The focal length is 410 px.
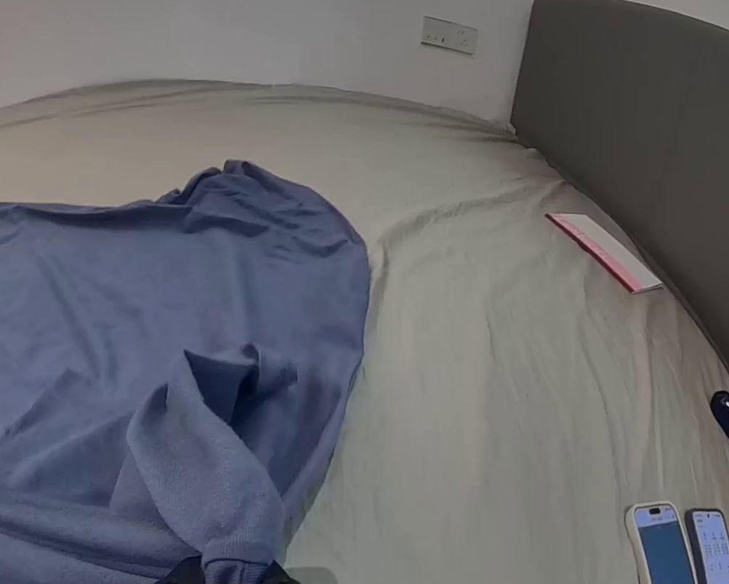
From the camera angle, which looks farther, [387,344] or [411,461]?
[387,344]

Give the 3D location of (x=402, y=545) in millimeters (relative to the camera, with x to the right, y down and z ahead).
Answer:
(32, 151, 223)

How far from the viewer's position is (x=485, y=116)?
137.1cm

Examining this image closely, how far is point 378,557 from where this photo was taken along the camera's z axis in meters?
0.213

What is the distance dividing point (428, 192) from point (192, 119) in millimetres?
538

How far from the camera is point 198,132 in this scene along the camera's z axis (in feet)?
2.440

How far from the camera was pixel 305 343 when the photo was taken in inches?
12.85

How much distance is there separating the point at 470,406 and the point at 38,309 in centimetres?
39.3

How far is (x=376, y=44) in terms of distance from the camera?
120.2 cm

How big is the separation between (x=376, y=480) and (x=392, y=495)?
0.59 inches

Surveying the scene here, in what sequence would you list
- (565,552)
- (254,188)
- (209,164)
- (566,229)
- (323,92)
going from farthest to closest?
(323,92) > (566,229) > (209,164) > (254,188) > (565,552)

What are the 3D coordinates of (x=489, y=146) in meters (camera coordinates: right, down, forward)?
(0.340, -0.382, 1.047)

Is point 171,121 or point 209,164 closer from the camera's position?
point 209,164

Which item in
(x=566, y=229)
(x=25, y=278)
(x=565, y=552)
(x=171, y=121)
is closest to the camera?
(x=565, y=552)

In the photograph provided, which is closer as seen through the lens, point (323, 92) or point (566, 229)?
point (566, 229)

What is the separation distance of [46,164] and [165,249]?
0.448 m

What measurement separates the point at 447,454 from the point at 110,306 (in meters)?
0.307

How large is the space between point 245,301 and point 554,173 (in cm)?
96.7

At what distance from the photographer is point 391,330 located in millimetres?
375

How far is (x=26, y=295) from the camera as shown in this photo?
0.307m

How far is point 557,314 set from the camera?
47.1 cm

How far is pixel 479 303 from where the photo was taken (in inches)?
17.44

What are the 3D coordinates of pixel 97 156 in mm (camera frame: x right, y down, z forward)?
(-450, -271, 617)
